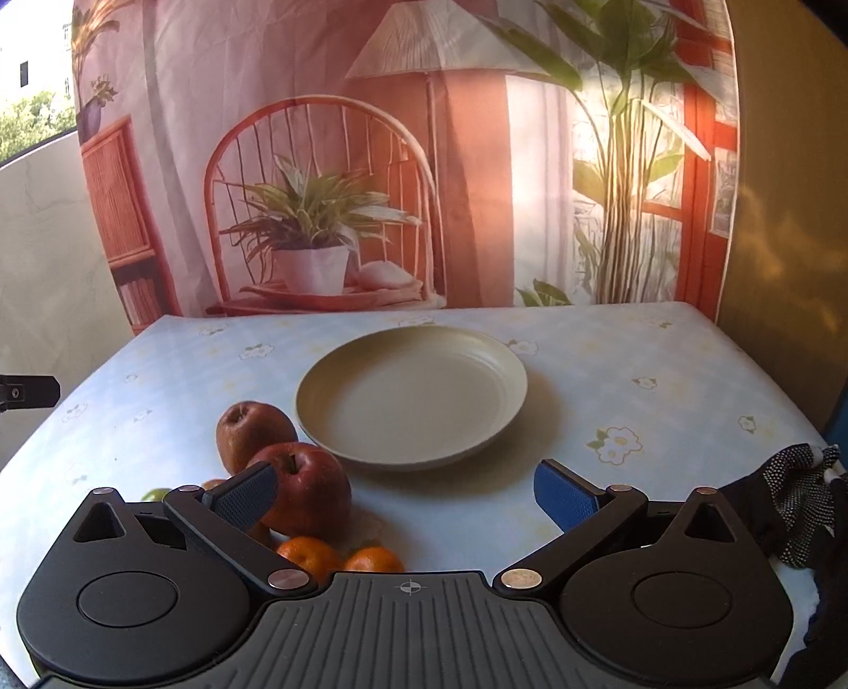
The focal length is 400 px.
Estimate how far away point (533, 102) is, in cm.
43.4
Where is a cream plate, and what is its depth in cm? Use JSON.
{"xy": [414, 392], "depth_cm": 35.5}
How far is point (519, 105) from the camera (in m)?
0.44
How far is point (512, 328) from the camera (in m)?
0.45
